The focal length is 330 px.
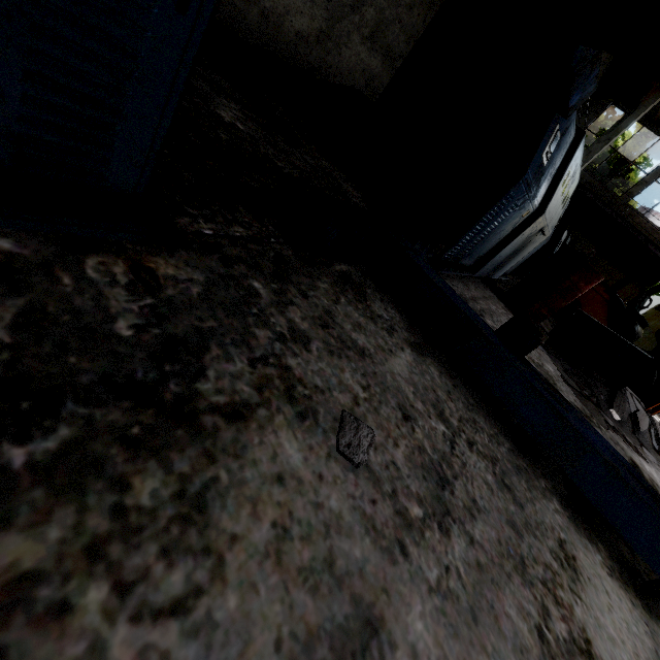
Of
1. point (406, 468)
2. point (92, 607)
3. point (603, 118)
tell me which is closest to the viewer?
point (92, 607)

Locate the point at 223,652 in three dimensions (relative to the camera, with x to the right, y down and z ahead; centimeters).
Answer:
(-16, 48, 50)

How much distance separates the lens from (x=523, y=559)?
1.10 metres

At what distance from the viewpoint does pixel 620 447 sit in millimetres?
3193

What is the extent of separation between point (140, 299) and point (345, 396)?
652 mm

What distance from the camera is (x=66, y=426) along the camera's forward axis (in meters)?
0.56

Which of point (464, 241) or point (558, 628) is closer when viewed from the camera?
point (558, 628)

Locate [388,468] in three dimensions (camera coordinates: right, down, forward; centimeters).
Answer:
(17, 41, 98)

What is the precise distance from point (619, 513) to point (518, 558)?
72cm

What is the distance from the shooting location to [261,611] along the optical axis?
56 centimetres

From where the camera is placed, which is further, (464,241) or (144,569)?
(464,241)

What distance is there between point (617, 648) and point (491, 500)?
58 cm

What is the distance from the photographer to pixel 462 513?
1060 mm

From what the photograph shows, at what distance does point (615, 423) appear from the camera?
12.6ft

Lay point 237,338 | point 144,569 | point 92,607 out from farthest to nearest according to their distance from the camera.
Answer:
point 237,338 > point 144,569 > point 92,607

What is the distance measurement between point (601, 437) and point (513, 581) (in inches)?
45.3

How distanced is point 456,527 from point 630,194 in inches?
858

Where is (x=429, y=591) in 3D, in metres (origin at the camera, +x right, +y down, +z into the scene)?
(0.24, 0.63, 0.79)

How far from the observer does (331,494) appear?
2.62ft

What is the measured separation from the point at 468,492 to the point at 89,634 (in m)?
1.09

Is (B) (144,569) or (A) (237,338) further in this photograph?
(A) (237,338)

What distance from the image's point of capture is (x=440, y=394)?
4.98ft

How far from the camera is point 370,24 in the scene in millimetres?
6910
